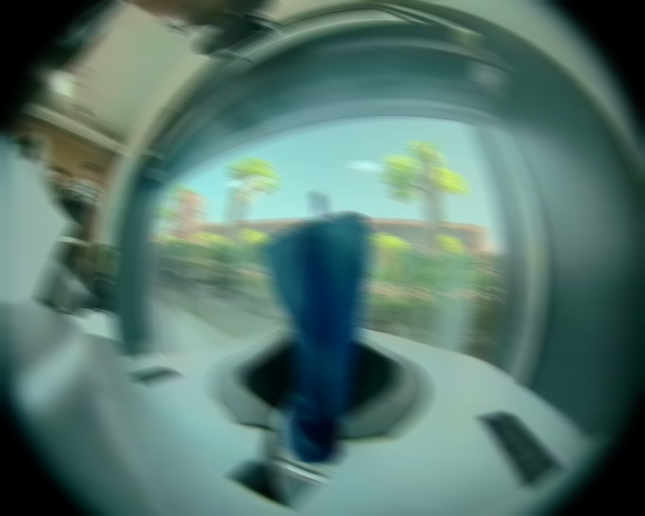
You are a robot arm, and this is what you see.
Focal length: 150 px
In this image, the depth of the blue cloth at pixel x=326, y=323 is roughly 7 cm.
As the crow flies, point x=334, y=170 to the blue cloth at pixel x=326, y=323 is 22 cm.
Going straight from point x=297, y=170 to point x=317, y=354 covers 26 cm.
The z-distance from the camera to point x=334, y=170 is 22 cm.
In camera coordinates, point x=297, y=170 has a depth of 24 cm.
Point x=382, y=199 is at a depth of 20 cm.
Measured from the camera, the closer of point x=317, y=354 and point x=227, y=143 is point x=317, y=354.
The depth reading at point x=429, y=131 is 16 cm.
